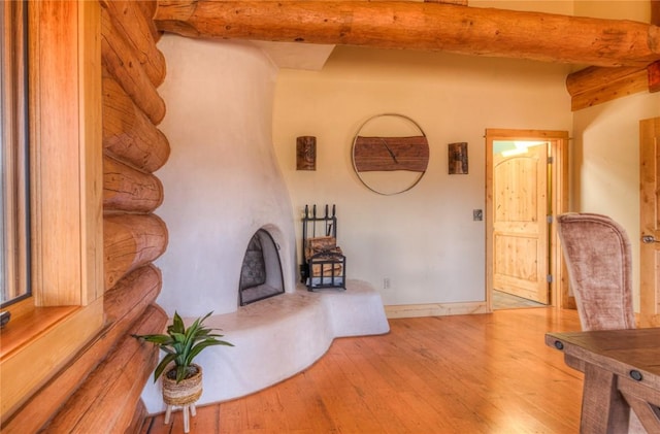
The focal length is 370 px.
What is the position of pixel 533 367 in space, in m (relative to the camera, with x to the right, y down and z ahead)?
(1.53, 1.13, 2.75)

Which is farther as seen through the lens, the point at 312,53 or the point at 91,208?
the point at 312,53

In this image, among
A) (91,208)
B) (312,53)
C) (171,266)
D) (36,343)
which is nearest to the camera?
(36,343)

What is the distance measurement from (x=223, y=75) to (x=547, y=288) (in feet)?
14.4

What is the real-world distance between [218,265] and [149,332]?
66cm

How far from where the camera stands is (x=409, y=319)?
3.98 m

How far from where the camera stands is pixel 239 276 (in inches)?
107

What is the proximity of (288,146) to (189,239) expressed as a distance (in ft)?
5.51

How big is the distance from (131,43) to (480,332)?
3581 millimetres

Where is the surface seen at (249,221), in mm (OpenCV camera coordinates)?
(-606, 31, 2752)

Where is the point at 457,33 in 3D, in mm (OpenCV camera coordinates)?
(891, -1285, 2572)

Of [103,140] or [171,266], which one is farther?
[171,266]

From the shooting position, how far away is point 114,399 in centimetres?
133

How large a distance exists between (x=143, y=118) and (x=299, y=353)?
185 cm

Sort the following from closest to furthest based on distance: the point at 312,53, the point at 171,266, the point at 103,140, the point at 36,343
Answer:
1. the point at 36,343
2. the point at 103,140
3. the point at 171,266
4. the point at 312,53

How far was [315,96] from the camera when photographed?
12.6 feet

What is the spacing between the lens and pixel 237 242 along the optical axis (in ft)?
8.73

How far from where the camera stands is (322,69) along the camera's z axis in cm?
375

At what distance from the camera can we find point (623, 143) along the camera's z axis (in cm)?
381

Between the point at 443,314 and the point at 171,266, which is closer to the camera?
the point at 171,266

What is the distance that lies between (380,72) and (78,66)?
324cm

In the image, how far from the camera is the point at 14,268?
99 cm

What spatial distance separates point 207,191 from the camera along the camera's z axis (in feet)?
8.32
